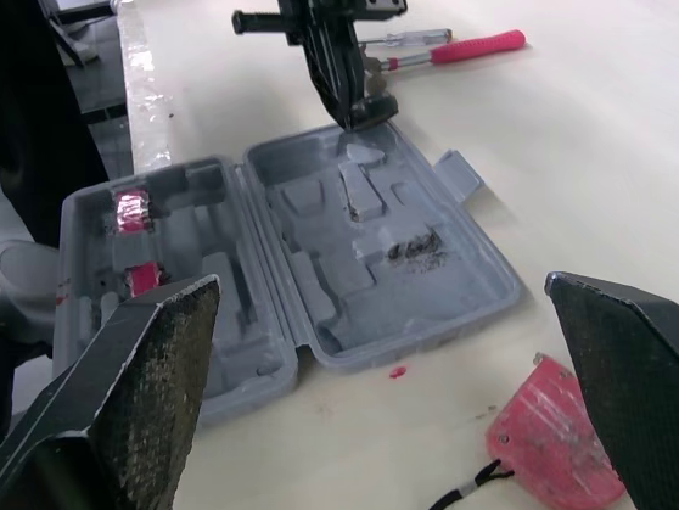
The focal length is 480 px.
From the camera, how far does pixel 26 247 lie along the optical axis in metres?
0.413

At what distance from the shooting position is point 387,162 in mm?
343

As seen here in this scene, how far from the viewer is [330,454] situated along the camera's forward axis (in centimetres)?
23.4

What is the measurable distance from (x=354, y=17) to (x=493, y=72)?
0.190 meters

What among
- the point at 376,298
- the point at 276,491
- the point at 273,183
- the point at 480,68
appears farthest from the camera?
the point at 480,68

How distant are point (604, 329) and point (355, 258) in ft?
0.729

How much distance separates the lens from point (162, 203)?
0.337m

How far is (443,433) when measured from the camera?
237 mm

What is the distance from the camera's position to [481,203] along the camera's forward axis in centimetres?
33.8

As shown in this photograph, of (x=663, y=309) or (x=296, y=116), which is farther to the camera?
(x=296, y=116)

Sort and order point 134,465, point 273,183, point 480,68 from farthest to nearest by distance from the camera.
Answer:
point 480,68
point 273,183
point 134,465

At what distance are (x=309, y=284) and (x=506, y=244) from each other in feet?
0.440

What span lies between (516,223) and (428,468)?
0.176m

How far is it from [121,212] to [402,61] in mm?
282

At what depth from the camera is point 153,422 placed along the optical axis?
0.219ft

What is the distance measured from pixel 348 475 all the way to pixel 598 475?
11.2 cm

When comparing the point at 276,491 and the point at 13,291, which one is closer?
the point at 276,491

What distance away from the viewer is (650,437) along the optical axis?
68mm

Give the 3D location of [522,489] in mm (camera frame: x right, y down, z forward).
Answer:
(85, 109, 216)

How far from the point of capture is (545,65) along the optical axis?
451mm

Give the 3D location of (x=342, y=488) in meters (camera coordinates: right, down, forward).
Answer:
(0.002, 0.112, 0.223)

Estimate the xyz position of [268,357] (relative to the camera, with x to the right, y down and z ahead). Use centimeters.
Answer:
(-3.8, 5.4, 25.1)

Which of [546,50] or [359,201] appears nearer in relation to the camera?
[359,201]
